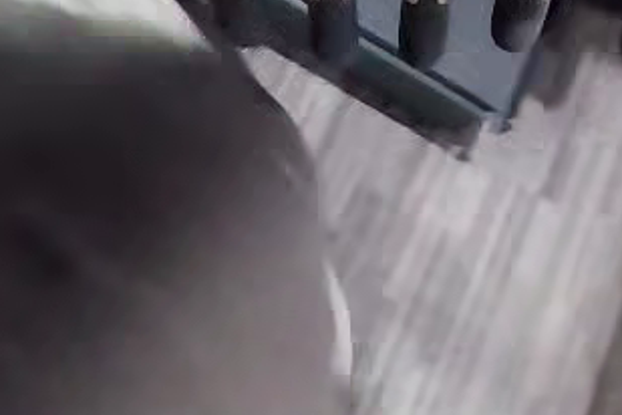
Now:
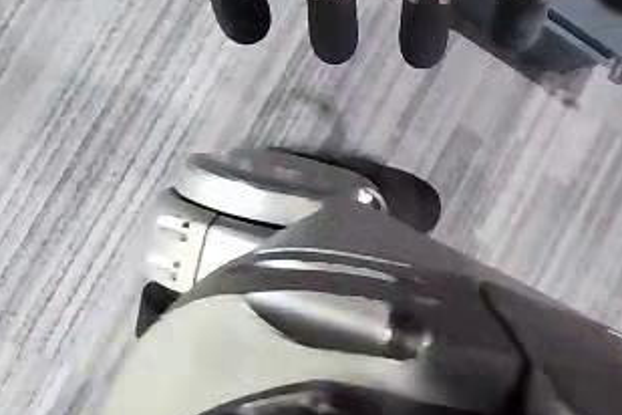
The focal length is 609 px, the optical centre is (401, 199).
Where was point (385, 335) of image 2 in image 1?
moved
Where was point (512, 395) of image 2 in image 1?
moved
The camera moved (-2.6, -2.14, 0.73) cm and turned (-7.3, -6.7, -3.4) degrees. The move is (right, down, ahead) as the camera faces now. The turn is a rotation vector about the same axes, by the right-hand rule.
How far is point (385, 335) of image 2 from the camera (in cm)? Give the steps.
Match in image 1: it moved, so can't triangulate
Depth ~ 12.0 cm
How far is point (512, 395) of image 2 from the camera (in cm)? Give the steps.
Match in image 1: it moved, so can't triangulate
Depth ~ 10.8 cm
